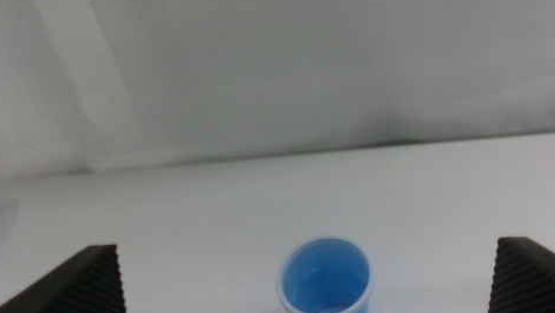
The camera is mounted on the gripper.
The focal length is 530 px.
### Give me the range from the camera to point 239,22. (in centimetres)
In this image, the depth of point 239,22 is roughly 52 cm.

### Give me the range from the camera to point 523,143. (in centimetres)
In this image, the depth of point 523,143 is roughly 56 cm.

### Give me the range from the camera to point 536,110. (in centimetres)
In this image, the depth of point 536,110 is roughly 59 cm.

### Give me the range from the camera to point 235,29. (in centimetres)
In this image, the depth of point 235,29 is roughly 52 cm.

